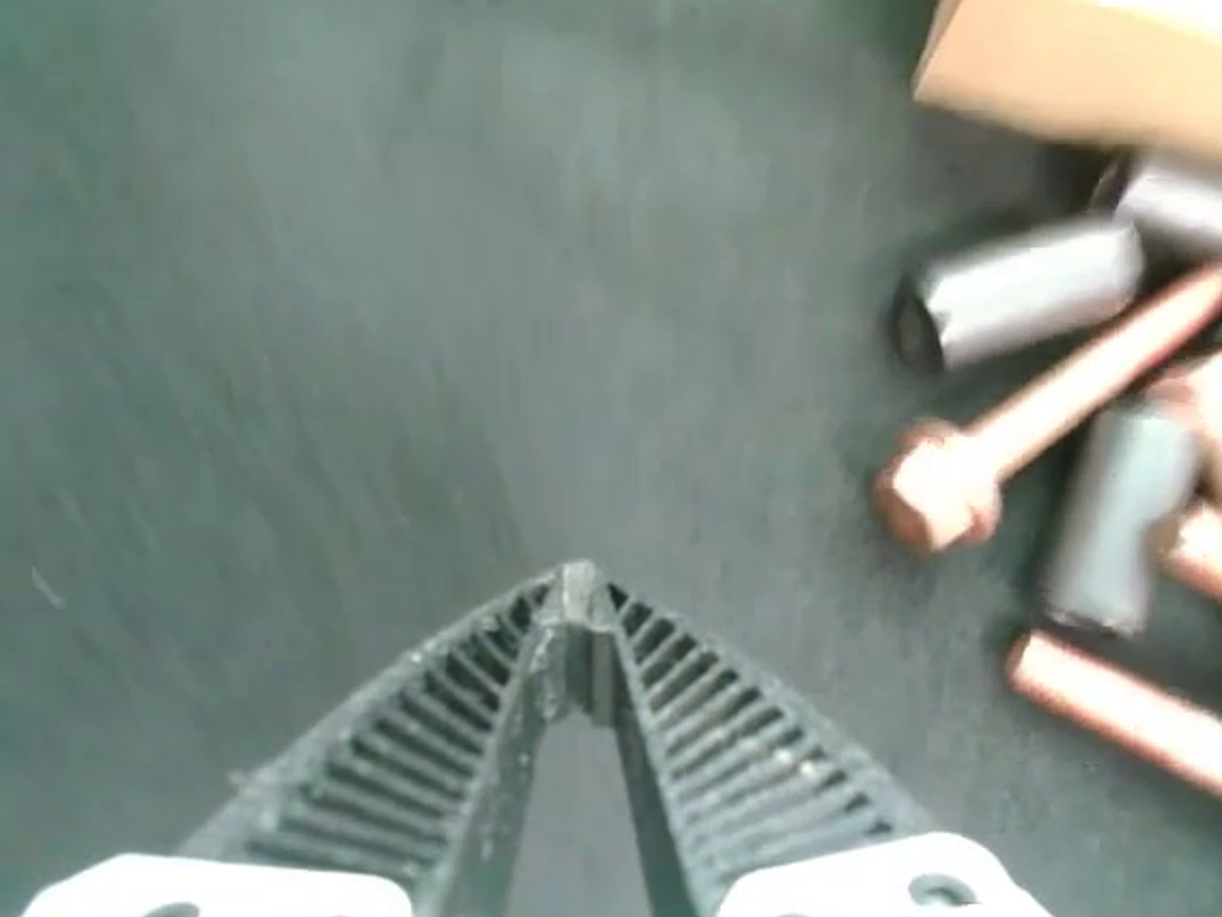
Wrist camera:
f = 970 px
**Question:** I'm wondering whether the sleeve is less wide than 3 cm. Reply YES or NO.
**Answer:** YES

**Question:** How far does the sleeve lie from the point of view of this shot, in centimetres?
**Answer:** 15.6 cm

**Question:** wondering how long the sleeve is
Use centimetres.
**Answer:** 4.1 cm

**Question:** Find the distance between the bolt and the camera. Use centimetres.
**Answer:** 15.4 cm

